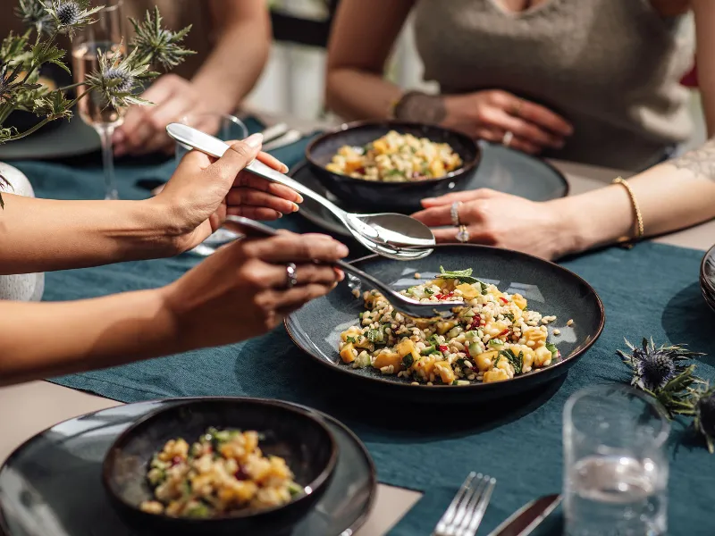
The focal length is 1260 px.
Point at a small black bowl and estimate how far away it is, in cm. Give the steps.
Position in the image: (390, 190)
Endpoints: (311, 165), (477, 163)
Apparent size = √((477 - 311)² + (165 - 163)²) = 166 px
Actual size ≈ 16.6 cm
Depth = focal length × actual size / apparent size = 1260 × 16.6 / 166 = 126.0 cm
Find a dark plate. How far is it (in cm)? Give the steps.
Position in the image: (489, 269)
Endpoints: (288, 330), (601, 304)
Apparent size = √((601 - 288)² + (330 - 304)²) = 314 px
Actual size ≈ 26.9 cm
Depth = focal length × actual size / apparent size = 1260 × 26.9 / 314 = 107.9 cm
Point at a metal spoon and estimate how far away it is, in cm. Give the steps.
Position in the image: (362, 225)
Endpoints: (169, 126), (429, 252)
Apparent size = √((429 - 169)² + (252 - 126)²) = 289 px
Actual size ≈ 25.6 cm
Depth = focal length × actual size / apparent size = 1260 × 25.6 / 289 = 111.6 cm
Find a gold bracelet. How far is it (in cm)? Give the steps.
Position in the image: (637, 213)
Endpoints: (621, 177), (632, 247)
Apparent size = √((632 - 621)² + (247 - 177)²) = 71 px
Actual size ≈ 6.9 cm
Depth = focal length × actual size / apparent size = 1260 × 6.9 / 71 = 122.5 cm
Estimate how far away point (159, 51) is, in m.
1.03
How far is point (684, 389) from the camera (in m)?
0.98
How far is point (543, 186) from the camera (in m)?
1.31
